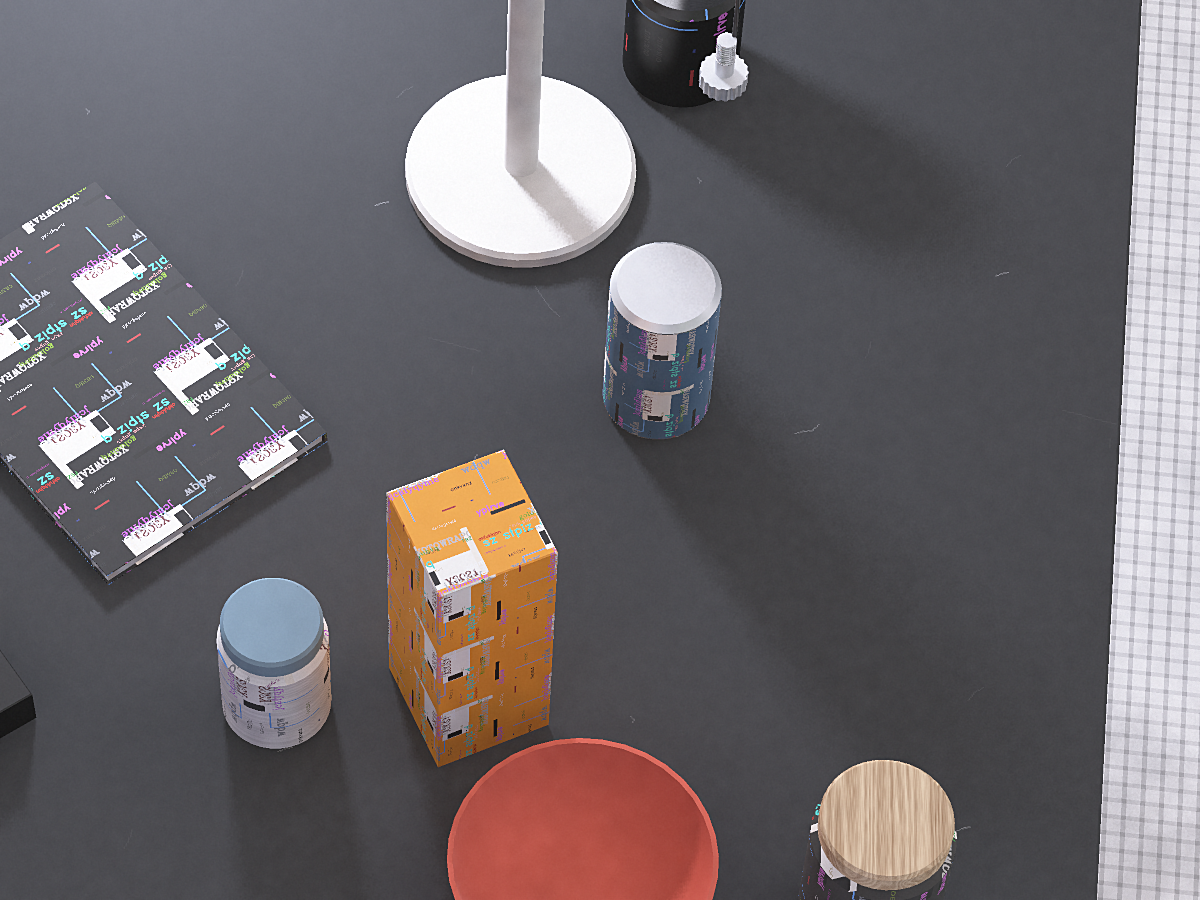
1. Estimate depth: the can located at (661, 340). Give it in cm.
Roughly 232 centimeters from the viewpoint.
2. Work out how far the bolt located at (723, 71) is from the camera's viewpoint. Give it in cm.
Close to 234 centimeters.
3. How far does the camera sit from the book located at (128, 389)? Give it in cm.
Estimated at 241 centimeters.
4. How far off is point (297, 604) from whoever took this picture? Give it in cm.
Its depth is about 223 centimeters.
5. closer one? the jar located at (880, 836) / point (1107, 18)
The jar located at (880, 836) is closer.
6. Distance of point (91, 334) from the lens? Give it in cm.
Approximately 243 centimeters.
